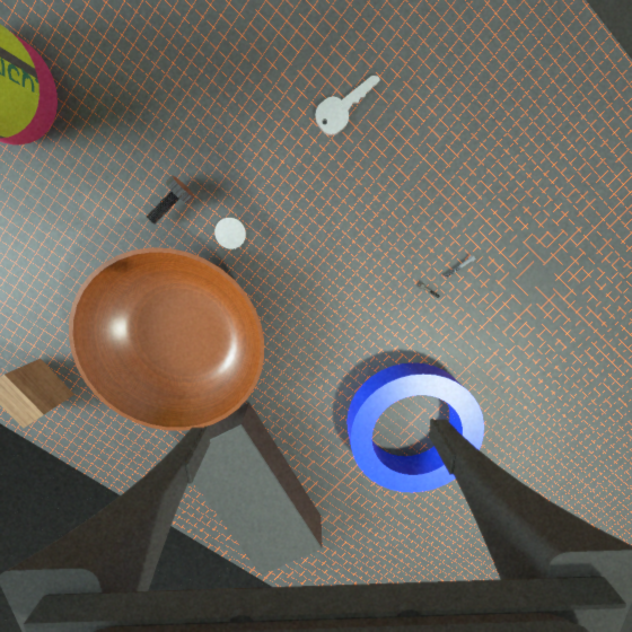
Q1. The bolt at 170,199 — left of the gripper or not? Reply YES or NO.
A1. YES

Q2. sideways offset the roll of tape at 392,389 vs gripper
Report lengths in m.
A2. 0.060 m right

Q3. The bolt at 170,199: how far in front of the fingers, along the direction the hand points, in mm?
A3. ~122 mm

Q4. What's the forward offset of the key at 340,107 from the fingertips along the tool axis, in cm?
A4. ~13.6 cm

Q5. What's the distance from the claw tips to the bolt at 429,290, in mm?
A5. ~162 mm

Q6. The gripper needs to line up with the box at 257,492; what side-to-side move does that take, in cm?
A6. 4.8 cm left

